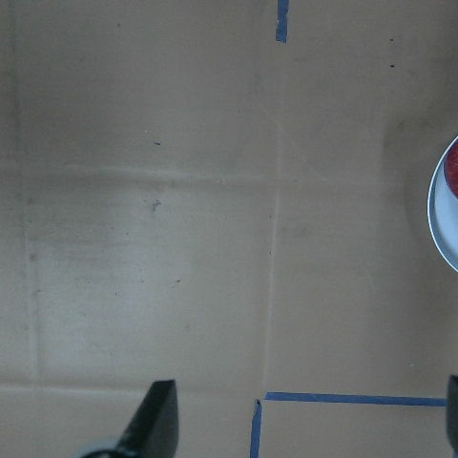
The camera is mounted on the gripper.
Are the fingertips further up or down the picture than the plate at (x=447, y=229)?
down
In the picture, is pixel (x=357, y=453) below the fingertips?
yes
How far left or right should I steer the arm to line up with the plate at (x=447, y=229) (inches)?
right 6.3 in
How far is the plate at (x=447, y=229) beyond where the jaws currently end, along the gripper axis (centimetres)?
~29.9 cm
